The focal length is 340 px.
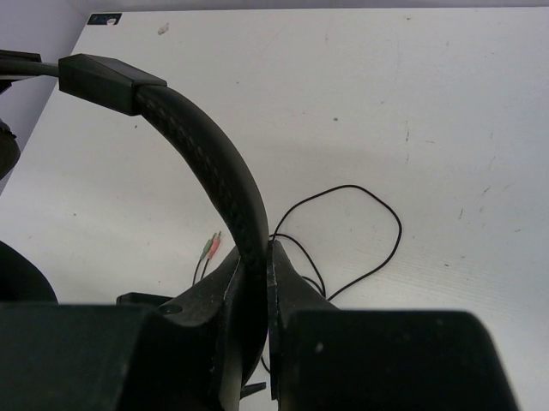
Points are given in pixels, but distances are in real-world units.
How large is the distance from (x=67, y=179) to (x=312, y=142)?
524 millimetres

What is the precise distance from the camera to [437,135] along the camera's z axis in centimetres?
47.0

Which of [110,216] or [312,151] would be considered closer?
[312,151]

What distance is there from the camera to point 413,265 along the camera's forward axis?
0.432m

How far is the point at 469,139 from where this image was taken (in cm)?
45.4

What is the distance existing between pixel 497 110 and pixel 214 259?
0.460m

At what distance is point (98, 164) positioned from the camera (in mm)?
680

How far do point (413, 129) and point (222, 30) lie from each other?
43.6cm

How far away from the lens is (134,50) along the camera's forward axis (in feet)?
2.453

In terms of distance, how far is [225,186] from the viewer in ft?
0.341

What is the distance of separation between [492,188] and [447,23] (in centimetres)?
27.7

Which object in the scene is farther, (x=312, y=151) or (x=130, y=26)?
(x=130, y=26)

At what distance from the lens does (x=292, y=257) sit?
48.7cm

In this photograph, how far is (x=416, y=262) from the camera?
1.417 feet

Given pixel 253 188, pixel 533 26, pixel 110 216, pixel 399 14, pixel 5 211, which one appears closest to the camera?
pixel 253 188

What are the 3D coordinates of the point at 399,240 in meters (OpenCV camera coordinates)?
(0.165, 0.039, 0.445)

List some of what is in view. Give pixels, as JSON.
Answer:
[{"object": "cord", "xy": [347, 187]}]

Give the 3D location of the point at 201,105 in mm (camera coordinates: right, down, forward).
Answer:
(-139, -198, 633)
